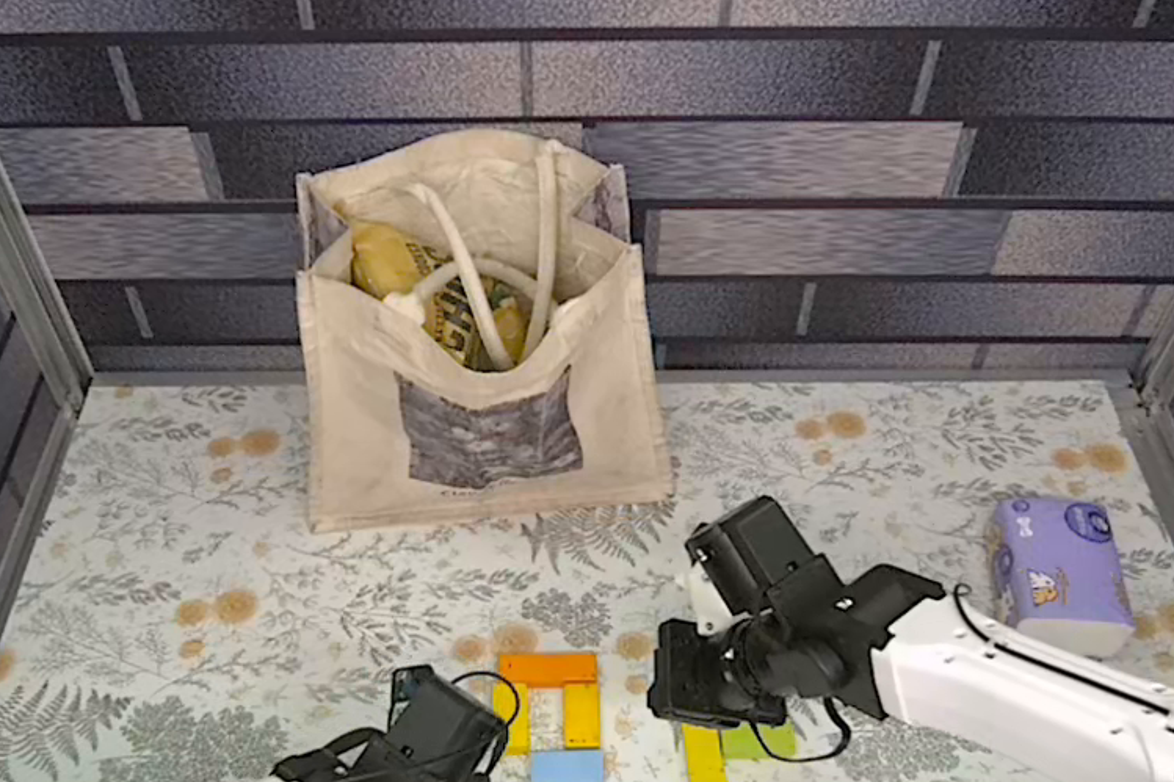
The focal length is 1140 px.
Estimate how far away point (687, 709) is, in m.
0.784
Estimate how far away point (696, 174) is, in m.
1.094
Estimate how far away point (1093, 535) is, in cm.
103.4
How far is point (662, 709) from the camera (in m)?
0.781
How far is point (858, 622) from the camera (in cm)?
64.6
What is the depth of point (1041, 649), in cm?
57.6
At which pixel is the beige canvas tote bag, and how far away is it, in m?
(478, 320), 0.975 m
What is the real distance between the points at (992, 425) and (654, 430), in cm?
38.9
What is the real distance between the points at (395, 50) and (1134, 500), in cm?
82.9
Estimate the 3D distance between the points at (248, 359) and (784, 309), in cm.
59.4
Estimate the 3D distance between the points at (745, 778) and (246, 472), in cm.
57.6
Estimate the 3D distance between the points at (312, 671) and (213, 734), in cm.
9.8
